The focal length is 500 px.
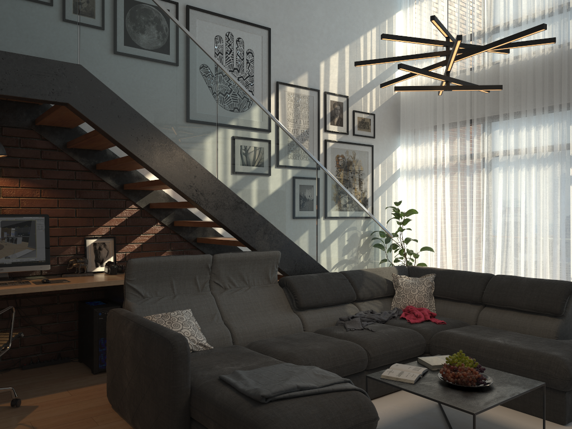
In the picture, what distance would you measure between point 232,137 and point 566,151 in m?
3.59

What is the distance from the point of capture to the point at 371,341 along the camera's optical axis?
3.43m

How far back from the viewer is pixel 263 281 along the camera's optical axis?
4034 mm

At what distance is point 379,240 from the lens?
16.7ft

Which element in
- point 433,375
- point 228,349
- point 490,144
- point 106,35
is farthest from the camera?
point 490,144

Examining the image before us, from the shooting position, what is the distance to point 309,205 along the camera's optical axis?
4529 millimetres

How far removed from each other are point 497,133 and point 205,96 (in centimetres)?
379

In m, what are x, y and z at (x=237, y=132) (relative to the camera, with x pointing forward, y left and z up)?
(4.06, 0.40, 0.67)

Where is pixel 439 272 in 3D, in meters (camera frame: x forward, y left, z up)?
(4.66, -1.44, -0.54)

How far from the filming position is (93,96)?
10.9 ft

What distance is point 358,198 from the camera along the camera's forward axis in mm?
6525

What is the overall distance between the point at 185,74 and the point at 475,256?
163 inches

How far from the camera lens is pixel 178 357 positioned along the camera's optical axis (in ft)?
8.25

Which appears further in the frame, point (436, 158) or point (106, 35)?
point (436, 158)

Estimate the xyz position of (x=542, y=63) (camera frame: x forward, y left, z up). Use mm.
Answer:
(5460, -2829, 1665)

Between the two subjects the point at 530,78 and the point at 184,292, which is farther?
the point at 530,78

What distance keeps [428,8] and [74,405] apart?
6146 millimetres

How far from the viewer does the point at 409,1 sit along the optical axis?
6.88 m

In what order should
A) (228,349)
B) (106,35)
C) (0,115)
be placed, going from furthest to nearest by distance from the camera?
1. (0,115)
2. (106,35)
3. (228,349)

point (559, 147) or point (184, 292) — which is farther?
point (559, 147)

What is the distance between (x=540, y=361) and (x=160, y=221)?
345 cm

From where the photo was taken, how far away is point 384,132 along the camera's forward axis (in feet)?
22.5

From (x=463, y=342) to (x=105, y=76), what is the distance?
312 centimetres
